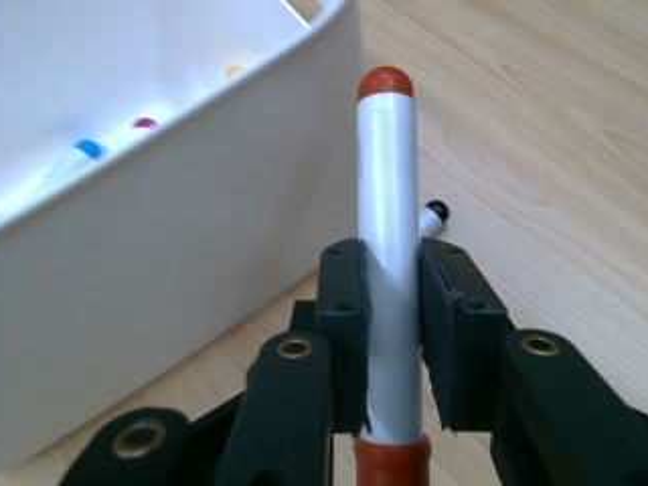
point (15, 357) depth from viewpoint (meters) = 0.14
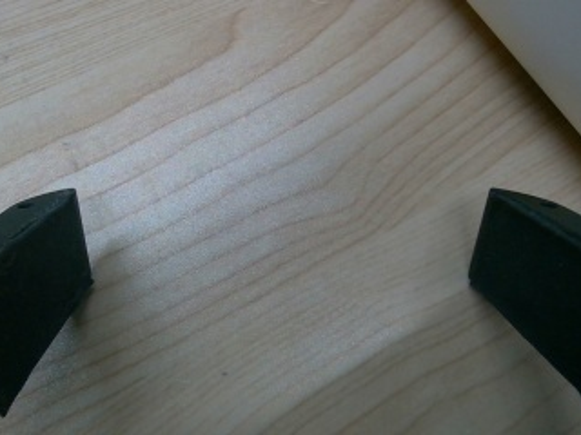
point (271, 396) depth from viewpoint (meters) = 0.09
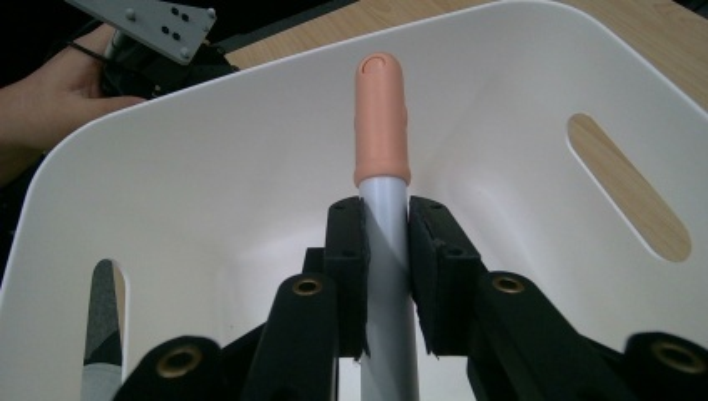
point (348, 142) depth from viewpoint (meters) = 0.22
